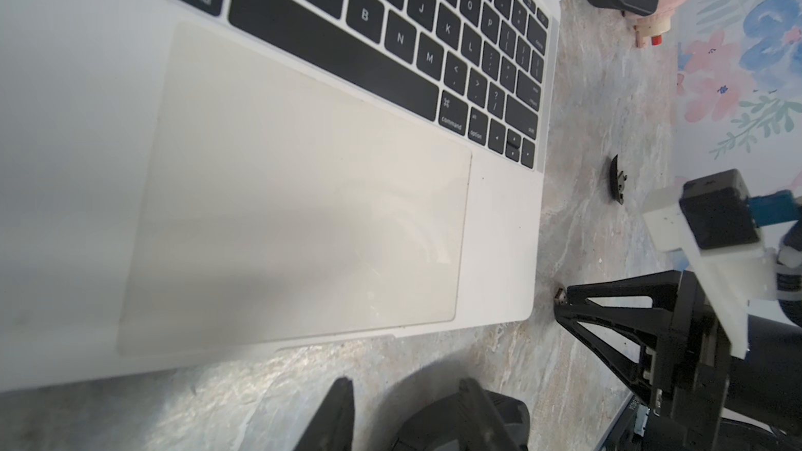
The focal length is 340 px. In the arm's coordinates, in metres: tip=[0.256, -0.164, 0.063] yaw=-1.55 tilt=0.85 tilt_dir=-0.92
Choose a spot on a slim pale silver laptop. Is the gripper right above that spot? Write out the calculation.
Slim pale silver laptop: pixel (295, 201)
Where the gripper would land: (323, 338)
Error right in the picture: about -0.011 m
Error up in the picture: about 0.049 m
Picture right, in the arm's axes = (cos(yaw), sin(yaw)) = (cos(-1.55), sin(-1.55)) = (0.021, -1.000)
Picture up, in the arm's axes = (-sin(yaw), cos(yaw)) = (1.000, 0.021)
Move = error right * picture right + error up * picture up = -0.011 * (0.021, -1.000) + 0.049 * (1.000, 0.021) = (0.049, 0.012) m
Target = tip + move = (0.256, -0.164) + (0.049, 0.012) = (0.305, -0.152) m
Distance to move = sqrt(0.049^2 + 0.012^2) = 0.050 m
Lined up (within 0.02 m)? 0.050 >= 0.02, so no
